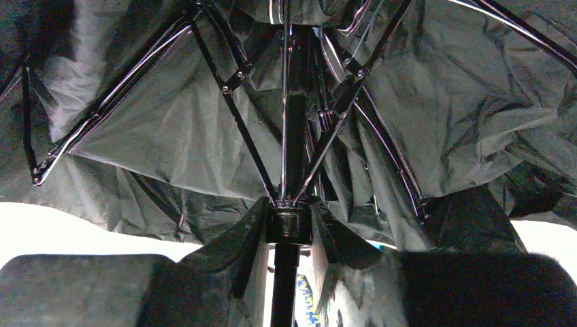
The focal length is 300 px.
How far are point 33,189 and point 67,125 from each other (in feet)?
0.508

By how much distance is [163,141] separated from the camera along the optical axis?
0.210 m

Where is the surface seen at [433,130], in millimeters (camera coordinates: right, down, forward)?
(101, -26, 209)

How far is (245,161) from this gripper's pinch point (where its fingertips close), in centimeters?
9.2

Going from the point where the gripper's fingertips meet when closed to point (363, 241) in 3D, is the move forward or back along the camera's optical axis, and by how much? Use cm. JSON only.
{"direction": "back", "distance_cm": 6.1}

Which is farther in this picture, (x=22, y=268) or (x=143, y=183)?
(x=143, y=183)

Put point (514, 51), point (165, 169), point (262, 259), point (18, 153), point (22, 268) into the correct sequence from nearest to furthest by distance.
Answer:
point (22, 268)
point (262, 259)
point (514, 51)
point (165, 169)
point (18, 153)

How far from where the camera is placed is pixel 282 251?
4.76 inches

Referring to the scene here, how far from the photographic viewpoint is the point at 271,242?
12.2 centimetres

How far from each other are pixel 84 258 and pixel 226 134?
19.0 centimetres

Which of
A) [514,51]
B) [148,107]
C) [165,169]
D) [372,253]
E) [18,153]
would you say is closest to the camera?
[372,253]

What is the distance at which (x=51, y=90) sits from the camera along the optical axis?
6.13 inches

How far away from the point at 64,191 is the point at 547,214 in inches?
18.77

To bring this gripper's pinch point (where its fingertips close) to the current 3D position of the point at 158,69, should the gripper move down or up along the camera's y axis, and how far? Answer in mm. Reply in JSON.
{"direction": "up", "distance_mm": 75}

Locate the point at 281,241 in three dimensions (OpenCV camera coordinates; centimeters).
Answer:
(-0.4, 3.1, 12.1)

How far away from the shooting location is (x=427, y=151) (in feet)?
0.711

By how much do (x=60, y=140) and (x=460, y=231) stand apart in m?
0.288

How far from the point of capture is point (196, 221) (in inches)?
13.16

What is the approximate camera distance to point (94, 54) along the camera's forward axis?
0.470 feet

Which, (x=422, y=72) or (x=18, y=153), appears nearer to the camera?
(x=422, y=72)

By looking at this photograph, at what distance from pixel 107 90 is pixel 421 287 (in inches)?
7.04

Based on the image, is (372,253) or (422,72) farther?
(422,72)

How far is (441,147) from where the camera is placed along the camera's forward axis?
8.36 inches

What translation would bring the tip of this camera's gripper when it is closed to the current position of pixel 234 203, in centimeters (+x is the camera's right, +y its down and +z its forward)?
(-6.6, 2.5, 19.7)

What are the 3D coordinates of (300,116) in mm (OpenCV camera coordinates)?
(4, -23, 133)

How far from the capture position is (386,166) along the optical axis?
0.724 ft

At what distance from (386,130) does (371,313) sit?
7.25 inches
